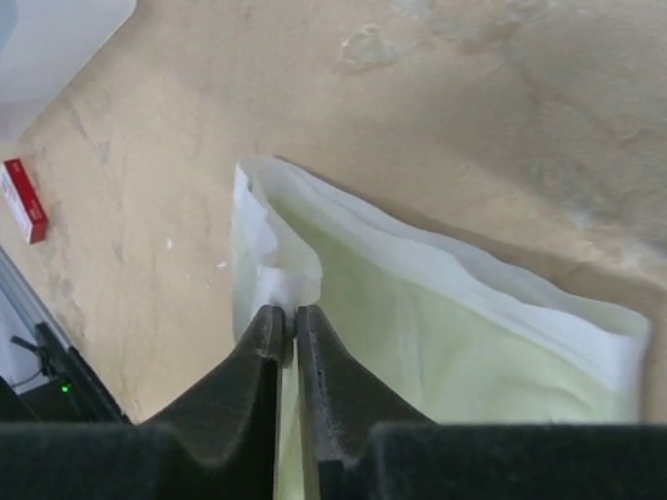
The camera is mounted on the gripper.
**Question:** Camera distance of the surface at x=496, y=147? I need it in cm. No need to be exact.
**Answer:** It's 17cm away.

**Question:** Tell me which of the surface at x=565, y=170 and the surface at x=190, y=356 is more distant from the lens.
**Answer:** I think the surface at x=190, y=356.

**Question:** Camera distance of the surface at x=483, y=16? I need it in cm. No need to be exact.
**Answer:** It's about 17cm away.

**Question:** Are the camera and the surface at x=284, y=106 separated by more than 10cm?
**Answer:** Yes.

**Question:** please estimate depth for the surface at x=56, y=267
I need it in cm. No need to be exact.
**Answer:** The camera is 55cm from the surface at x=56, y=267.

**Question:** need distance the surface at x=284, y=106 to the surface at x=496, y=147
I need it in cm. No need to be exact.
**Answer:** Straight line: 9cm.

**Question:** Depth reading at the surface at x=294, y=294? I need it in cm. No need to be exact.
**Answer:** Depth: 15cm.

